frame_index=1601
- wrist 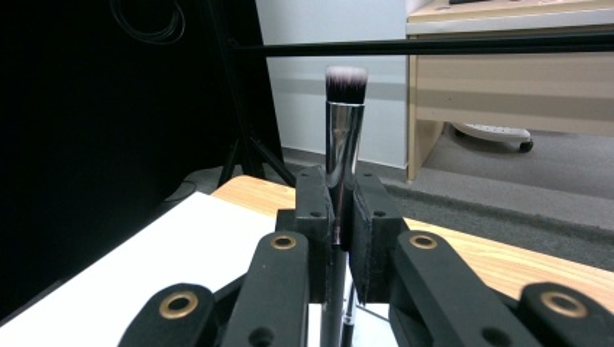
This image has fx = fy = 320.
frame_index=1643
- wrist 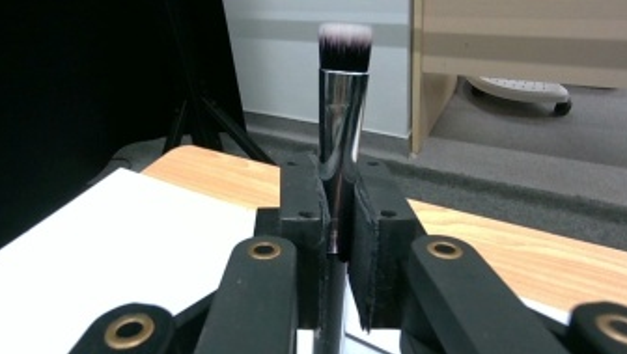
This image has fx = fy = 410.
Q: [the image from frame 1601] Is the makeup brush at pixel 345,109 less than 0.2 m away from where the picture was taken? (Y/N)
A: Y
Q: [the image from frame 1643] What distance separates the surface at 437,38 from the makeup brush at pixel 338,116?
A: 1.302 m
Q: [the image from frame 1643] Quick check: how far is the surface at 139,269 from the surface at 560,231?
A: 1.181 m
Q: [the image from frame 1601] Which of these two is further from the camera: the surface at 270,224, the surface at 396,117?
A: the surface at 396,117
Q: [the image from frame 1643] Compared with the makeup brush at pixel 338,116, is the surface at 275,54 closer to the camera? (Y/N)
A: N
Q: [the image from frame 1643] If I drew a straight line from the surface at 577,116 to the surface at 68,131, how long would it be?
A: 1.874 m
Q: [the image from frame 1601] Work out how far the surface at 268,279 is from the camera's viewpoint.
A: 0.059 m
